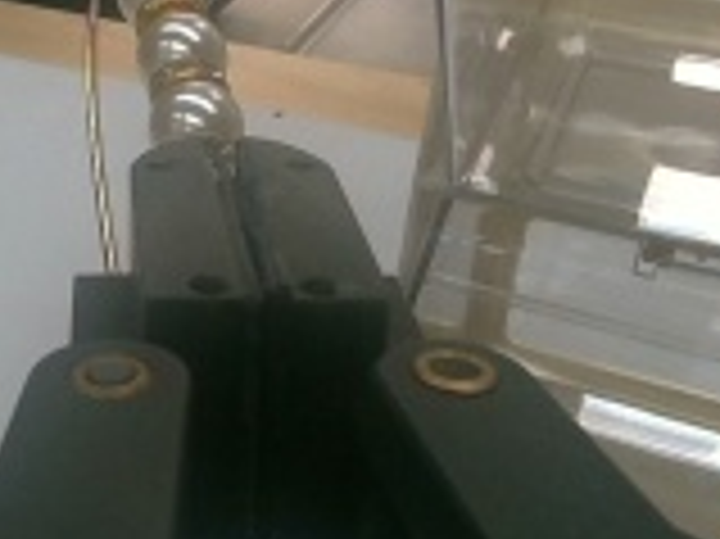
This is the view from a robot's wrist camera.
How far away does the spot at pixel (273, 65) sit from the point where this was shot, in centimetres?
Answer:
51.7 cm
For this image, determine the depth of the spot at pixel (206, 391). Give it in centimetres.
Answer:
8.8 cm
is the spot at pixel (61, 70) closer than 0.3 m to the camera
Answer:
No
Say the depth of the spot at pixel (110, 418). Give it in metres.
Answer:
0.070 m
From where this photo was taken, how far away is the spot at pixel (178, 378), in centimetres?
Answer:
7.6 cm
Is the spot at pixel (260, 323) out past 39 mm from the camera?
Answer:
Yes
